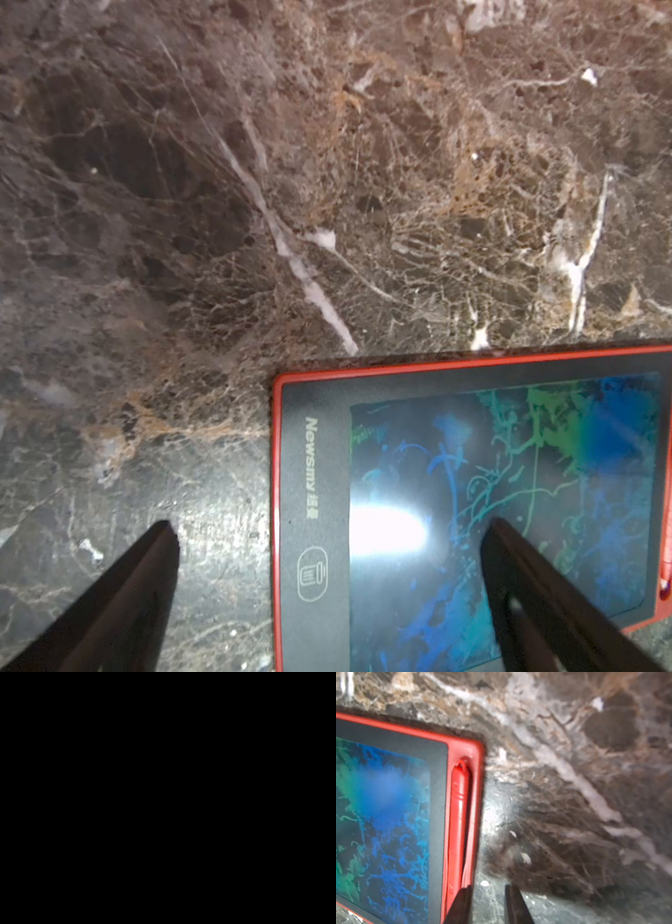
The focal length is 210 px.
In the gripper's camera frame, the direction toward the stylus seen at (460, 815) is up.
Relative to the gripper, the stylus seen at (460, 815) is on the left.
